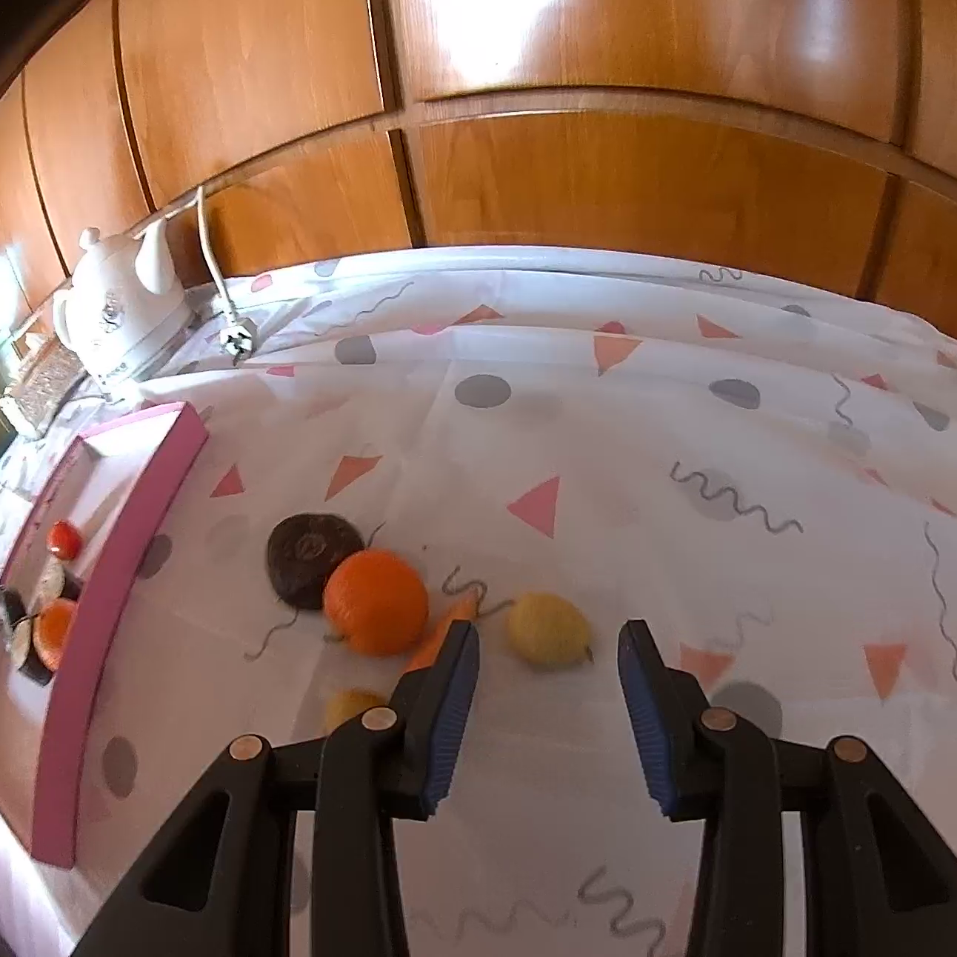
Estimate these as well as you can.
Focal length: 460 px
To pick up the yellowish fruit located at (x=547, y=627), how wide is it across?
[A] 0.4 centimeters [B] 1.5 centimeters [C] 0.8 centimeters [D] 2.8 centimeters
D
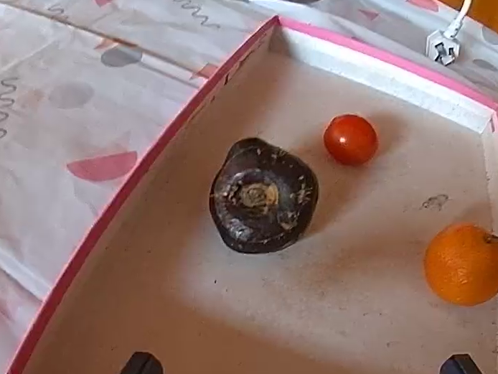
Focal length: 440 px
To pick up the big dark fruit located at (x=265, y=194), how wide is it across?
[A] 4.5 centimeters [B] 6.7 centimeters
A
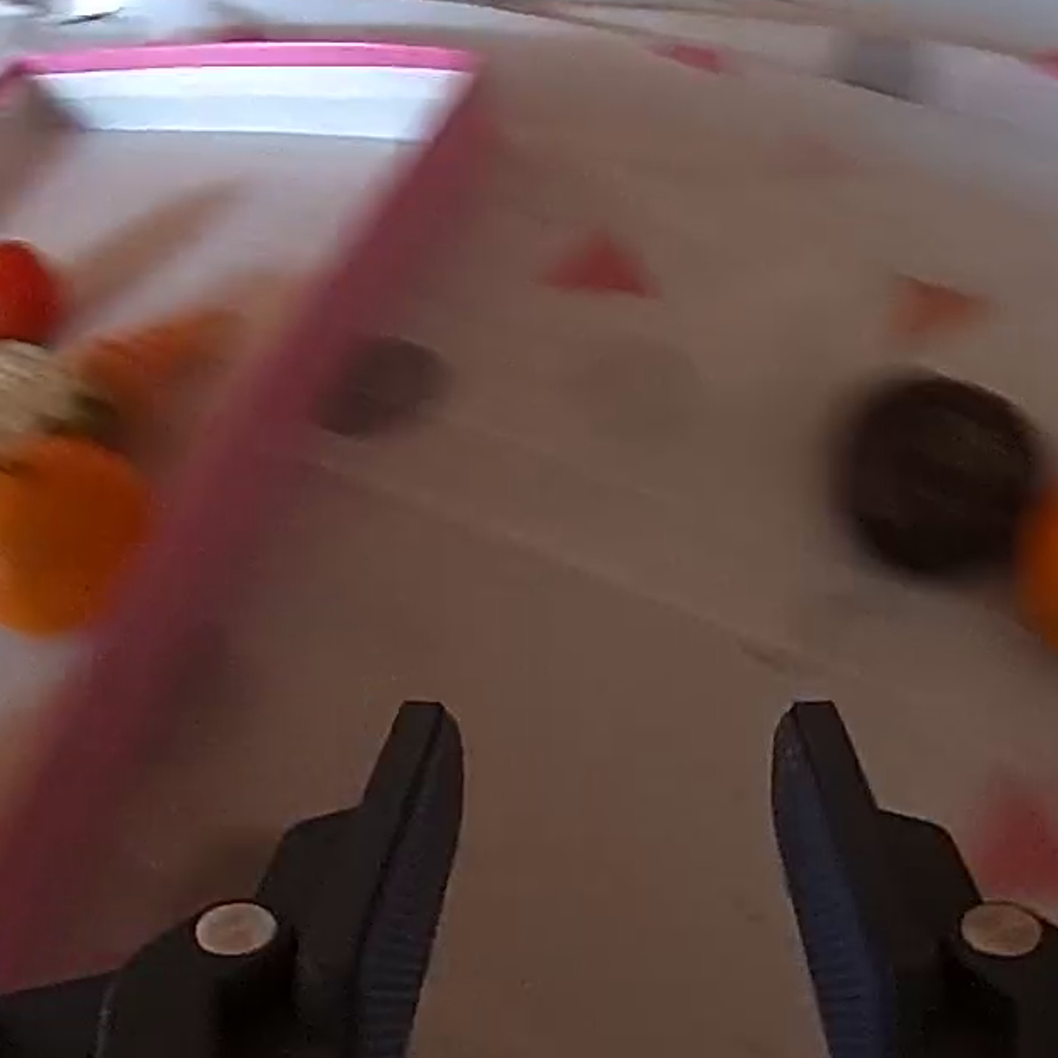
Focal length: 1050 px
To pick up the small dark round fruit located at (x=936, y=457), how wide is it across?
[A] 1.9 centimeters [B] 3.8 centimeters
B
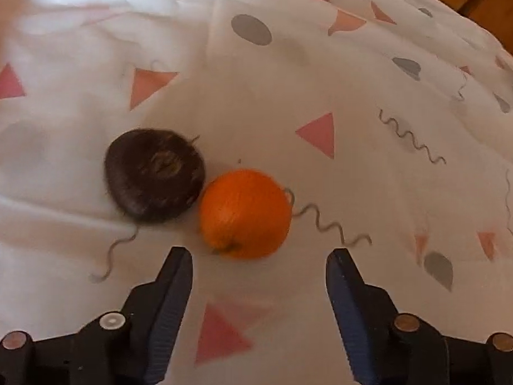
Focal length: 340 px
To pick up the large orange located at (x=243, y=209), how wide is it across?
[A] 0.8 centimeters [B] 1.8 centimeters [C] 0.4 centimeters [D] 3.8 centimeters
D
